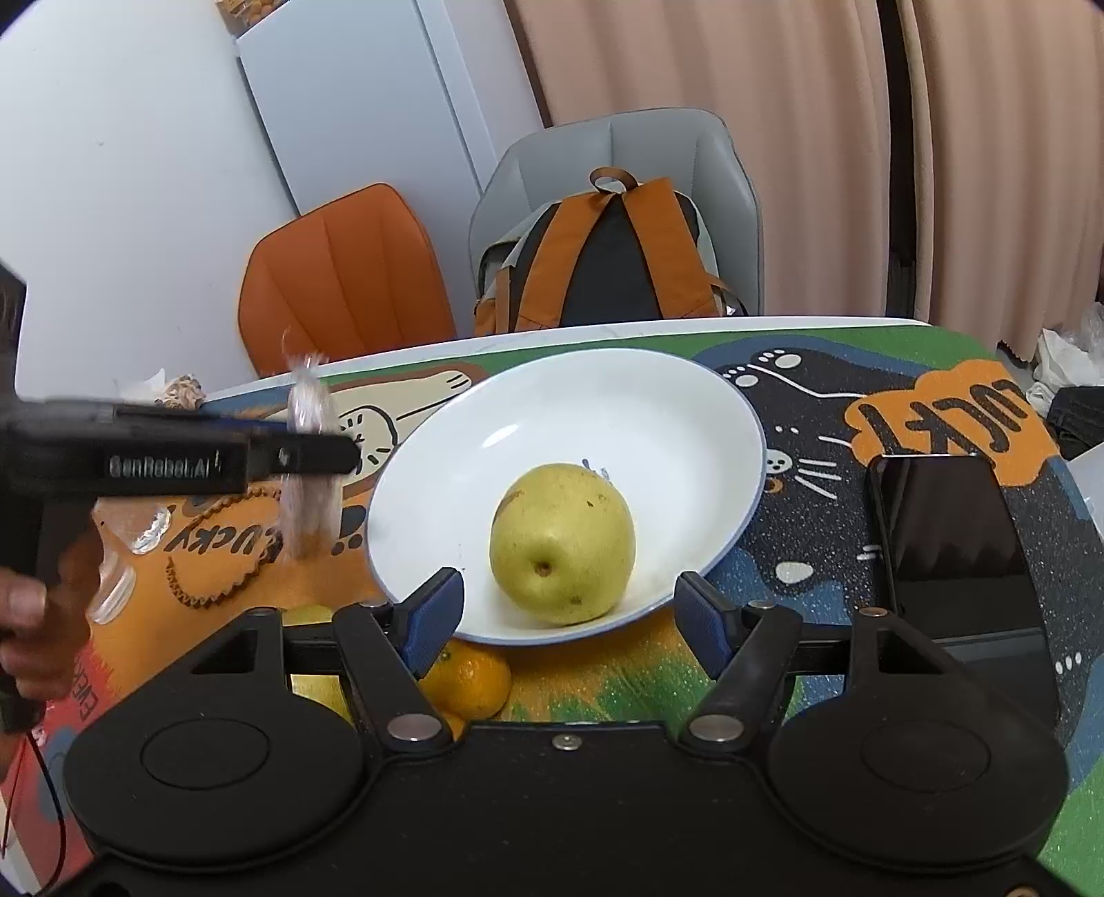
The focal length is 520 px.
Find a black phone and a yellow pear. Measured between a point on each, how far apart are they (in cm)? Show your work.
Black phone: pixel (953, 546), depth ≈ 18.4 cm
Yellow pear: pixel (563, 546), depth ≈ 18.3 cm
Difference in the image plane ≈ 17.8 cm
Depth difference = 18.4 - 18.3 = 0.1 cm
Distance = sqrt(difference in the image plane^2 + depth difference^2) = sqrt(17.8^2 + 0.1^2) = 17.8 cm
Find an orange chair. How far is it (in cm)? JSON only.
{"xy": [346, 277], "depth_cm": 101.0}
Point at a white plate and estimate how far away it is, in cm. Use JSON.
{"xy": [622, 415], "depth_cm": 31.2}
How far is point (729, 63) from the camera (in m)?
0.99
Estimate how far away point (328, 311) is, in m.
1.03
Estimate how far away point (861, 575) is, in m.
0.20
